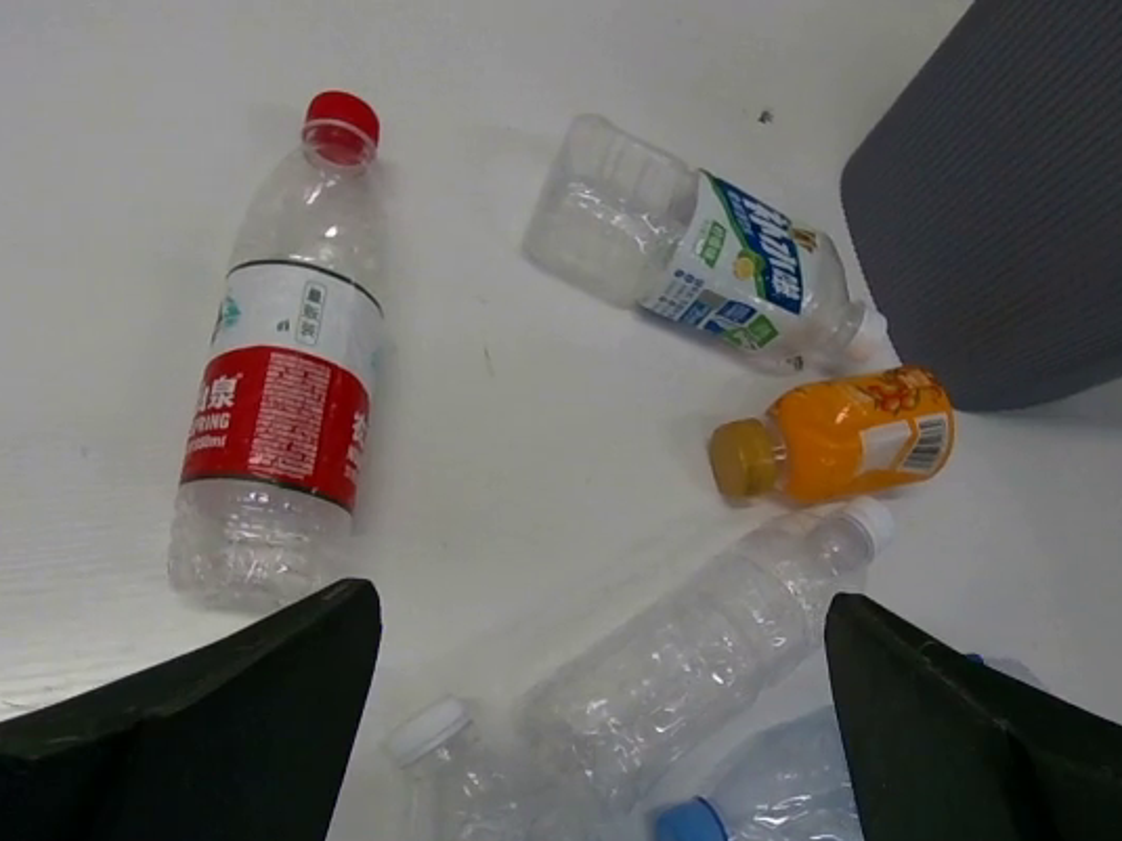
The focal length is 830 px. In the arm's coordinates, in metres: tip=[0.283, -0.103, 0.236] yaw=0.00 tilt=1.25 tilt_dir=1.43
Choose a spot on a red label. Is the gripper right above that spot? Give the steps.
Red label: at (284, 418)
Where the gripper would land: (419, 708)
Error right in the picture ≈ -0.064 m
Error up in the picture ≈ 0.096 m
Picture right, in the arm's axes = (cos(yaw), sin(yaw)) = (cos(0.00), sin(0.00)) = (1.000, 0.000)
Picture up, in the arm's axes = (-sin(yaw), cos(yaw)) = (0.000, 1.000)
Move = error right · picture right + error up · picture up = -0.064 · (1.000, 0.000) + 0.096 · (0.000, 1.000) = (-0.064, 0.096) m
Goal = tip + move = (0.283, -0.103) + (-0.064, 0.096) = (0.219, -0.007) m
Length of the move = √((-0.064)² + 0.096²) = 0.115 m
Lined up (within 0.02 m)? 0.115 ≥ 0.02, so no
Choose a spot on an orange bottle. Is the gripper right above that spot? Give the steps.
Orange bottle: at (871, 430)
Where the gripper would land: (419, 708)
Error right in the picture ≈ 0.198 m
Error up in the picture ≈ 0.139 m
Picture right, in the arm's axes = (cos(yaw), sin(yaw)) = (cos(0.00), sin(0.00)) = (1.000, 0.000)
Picture up, in the arm's axes = (-sin(yaw), cos(yaw)) = (0.000, 1.000)
Move = error right · picture right + error up · picture up = 0.198 · (1.000, 0.000) + 0.139 · (0.000, 1.000) = (0.198, 0.139) m
Goal = tip + move = (0.283, -0.103) + (0.198, 0.139) = (0.481, 0.036) m
Length of the move = √(0.198² + 0.139²) = 0.242 m
Lined up (within 0.02 m)? 0.242 ≥ 0.02, so no
